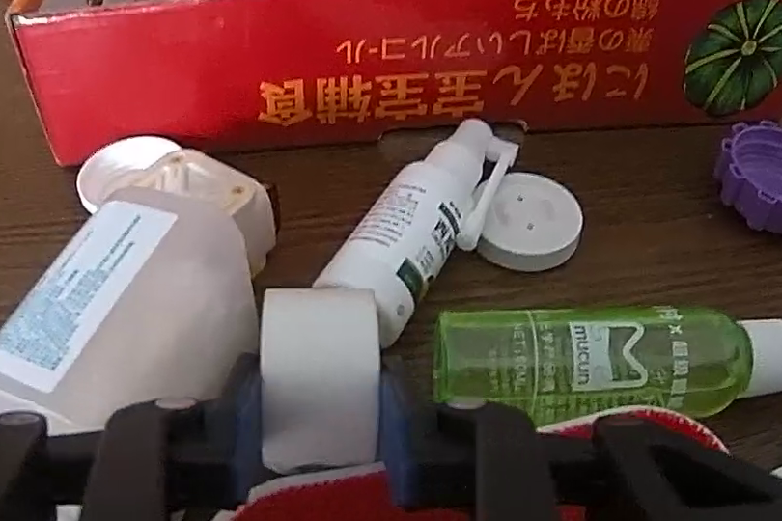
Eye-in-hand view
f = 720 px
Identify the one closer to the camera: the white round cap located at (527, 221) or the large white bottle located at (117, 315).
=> The large white bottle, by the look of it.
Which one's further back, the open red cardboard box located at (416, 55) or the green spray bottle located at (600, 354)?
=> The farther one is the open red cardboard box.
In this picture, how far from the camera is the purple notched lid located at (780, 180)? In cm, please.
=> About 23.5 cm from the camera.
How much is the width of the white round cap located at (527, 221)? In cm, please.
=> It measures about 3.3 cm.
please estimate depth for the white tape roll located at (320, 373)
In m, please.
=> It's 0.138 m away.
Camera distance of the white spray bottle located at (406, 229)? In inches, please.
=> It's about 8.3 in away.
